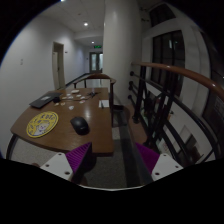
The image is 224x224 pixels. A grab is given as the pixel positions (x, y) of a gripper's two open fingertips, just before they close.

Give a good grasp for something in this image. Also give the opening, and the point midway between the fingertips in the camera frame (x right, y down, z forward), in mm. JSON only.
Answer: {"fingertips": [[70, 129], [88, 122]], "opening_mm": 86, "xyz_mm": [-134, 60, 341]}

